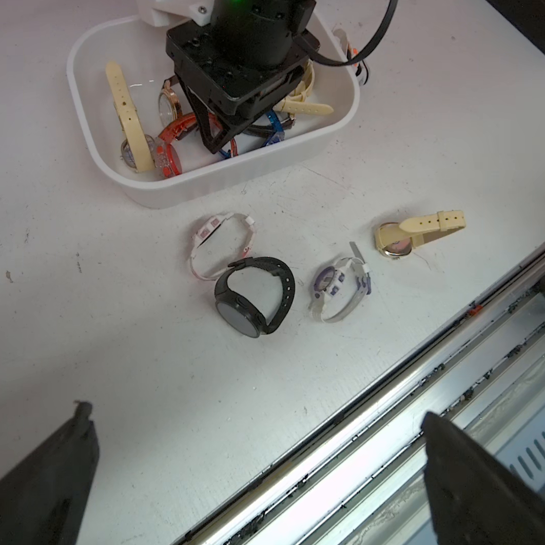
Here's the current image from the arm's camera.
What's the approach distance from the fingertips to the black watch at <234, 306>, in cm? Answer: 15.4 cm.
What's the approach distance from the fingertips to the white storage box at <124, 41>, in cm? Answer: 30.4 cm.
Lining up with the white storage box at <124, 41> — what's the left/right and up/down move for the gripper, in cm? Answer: Left 12.0 cm and up 10.0 cm.
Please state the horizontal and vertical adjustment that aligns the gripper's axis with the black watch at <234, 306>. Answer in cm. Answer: Left 1.5 cm and down 7.3 cm.
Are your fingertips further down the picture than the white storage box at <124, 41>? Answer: Yes.
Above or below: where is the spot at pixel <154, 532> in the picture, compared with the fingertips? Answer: Below.
